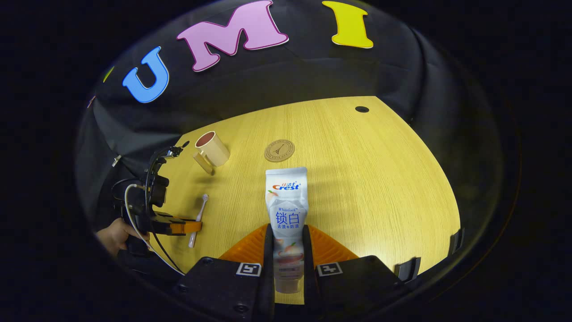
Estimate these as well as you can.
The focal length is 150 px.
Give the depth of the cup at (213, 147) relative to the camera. ~0.402 m
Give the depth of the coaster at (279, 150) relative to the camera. ~0.428 m
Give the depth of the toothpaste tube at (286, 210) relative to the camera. ~0.127 m
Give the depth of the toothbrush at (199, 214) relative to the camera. ~0.329 m
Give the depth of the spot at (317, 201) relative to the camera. ~0.293 m
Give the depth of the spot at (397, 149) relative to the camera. ~0.316 m
